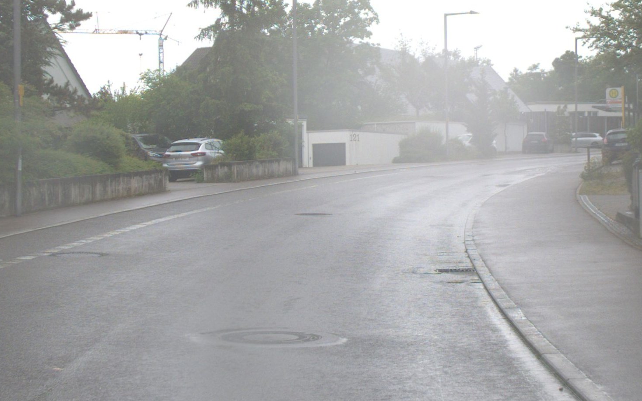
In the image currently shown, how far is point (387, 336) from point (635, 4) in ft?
40.3

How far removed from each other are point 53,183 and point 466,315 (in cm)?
1853

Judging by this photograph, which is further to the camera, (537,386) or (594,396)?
(537,386)

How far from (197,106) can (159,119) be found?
302 centimetres

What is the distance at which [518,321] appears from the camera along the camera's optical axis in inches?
553

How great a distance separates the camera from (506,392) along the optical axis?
10112 millimetres

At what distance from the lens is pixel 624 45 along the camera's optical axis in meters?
23.8

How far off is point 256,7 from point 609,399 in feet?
166

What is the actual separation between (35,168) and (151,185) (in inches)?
384

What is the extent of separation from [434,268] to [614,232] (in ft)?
19.8

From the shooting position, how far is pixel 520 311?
14496 mm

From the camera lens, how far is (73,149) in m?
35.4

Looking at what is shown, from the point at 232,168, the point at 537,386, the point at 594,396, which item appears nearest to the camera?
the point at 594,396

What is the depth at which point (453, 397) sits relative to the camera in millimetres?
9785

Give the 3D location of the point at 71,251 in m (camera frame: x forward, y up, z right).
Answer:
(22.56, -0.77, -3.77)

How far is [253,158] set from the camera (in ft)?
169

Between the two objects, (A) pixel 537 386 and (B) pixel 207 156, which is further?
(B) pixel 207 156

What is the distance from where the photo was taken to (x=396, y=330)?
43.9ft

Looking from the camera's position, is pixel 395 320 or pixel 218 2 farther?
pixel 218 2

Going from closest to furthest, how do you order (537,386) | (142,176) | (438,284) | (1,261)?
(537,386), (438,284), (1,261), (142,176)

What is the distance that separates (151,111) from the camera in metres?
61.8

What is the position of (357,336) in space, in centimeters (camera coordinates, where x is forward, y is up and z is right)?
(1286, -115, 31)

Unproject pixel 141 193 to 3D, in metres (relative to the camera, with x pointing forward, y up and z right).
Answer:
(38.75, 0.18, -4.65)
